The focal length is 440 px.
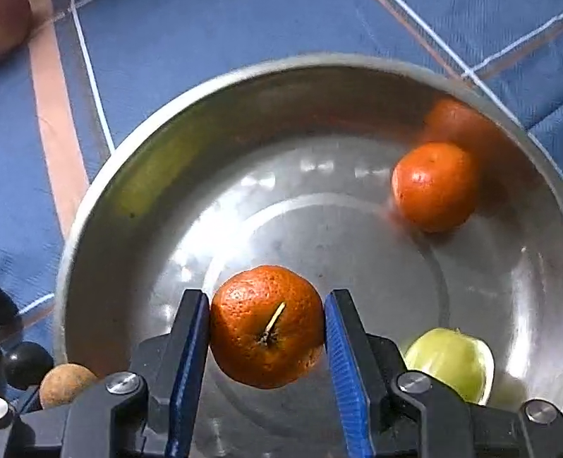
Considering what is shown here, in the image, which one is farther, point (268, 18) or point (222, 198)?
point (268, 18)

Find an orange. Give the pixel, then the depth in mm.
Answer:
(267,327), 116 mm

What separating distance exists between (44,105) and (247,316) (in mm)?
232

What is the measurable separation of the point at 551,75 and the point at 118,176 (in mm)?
247

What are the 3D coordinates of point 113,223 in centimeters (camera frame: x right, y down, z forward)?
(-7.9, -0.2, 19.4)

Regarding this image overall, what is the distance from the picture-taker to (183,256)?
0.681 ft

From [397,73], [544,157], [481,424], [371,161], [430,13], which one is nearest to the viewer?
[481,424]

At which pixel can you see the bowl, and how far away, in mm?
(151, 158), 198 mm

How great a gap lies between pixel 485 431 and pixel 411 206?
0.113 metres

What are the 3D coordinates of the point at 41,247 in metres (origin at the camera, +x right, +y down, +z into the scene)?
(-0.136, 0.013, 0.221)

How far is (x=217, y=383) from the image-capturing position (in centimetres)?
18.6

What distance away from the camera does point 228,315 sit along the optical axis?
0.119m

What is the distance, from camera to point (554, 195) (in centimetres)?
15.6

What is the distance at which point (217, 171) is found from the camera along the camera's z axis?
0.214 m

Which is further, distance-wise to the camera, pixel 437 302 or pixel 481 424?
pixel 437 302

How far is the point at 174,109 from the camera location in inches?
7.76

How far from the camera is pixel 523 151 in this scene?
16.4 cm

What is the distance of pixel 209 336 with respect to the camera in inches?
4.74

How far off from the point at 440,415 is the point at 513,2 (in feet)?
0.892
